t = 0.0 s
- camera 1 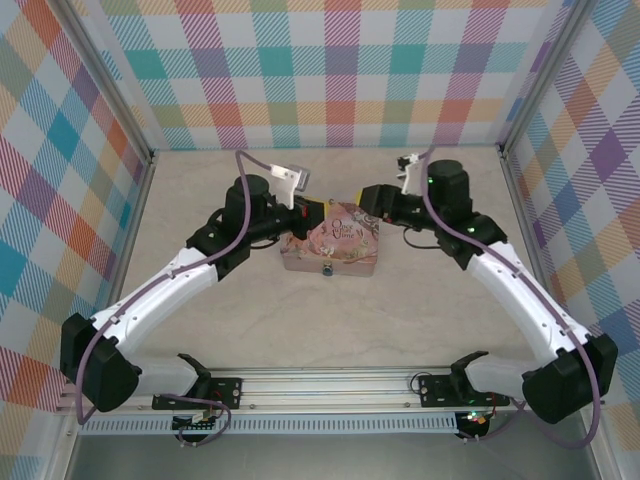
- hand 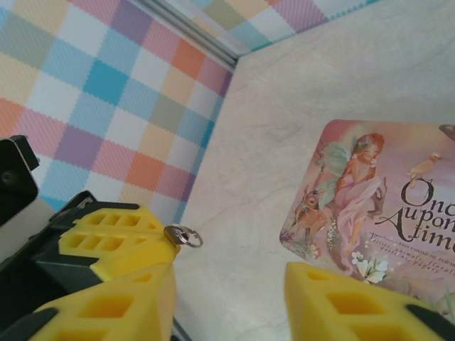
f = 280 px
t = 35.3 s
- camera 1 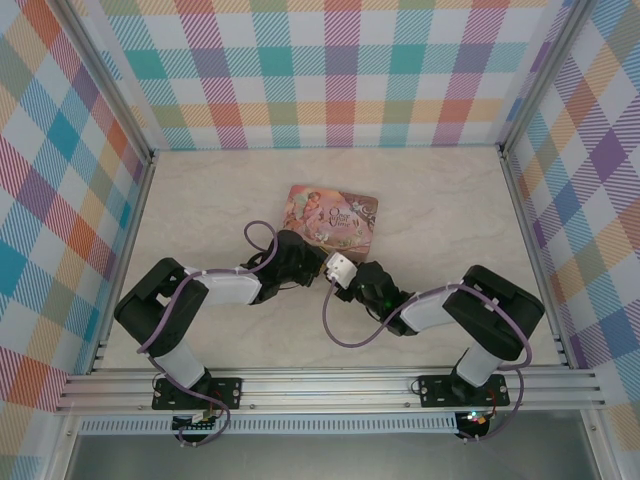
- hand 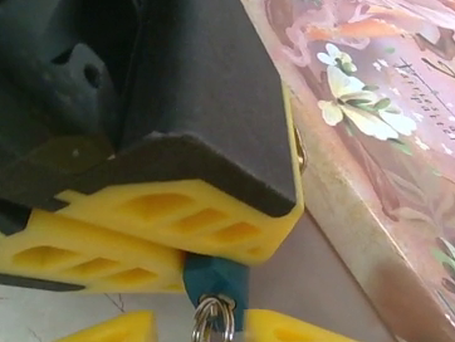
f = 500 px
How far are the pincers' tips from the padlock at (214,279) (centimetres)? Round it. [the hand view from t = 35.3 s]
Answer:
1
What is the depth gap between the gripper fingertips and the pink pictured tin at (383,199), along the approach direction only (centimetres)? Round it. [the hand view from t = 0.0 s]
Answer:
17
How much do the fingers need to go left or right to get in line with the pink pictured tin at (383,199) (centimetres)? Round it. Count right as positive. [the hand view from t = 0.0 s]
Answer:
16
